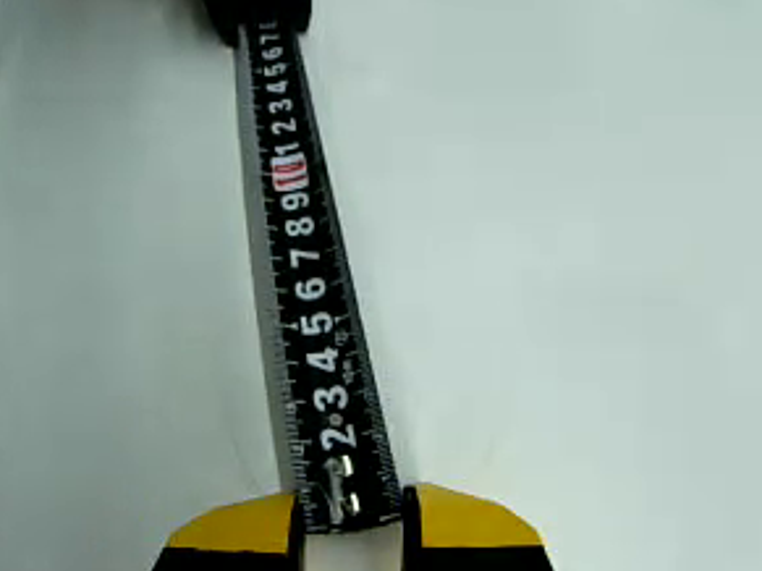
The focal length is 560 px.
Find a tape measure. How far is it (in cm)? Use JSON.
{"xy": [323, 383], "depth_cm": 13.1}
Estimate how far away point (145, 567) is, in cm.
11.3
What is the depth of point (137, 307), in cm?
15.2
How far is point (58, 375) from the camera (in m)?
0.141
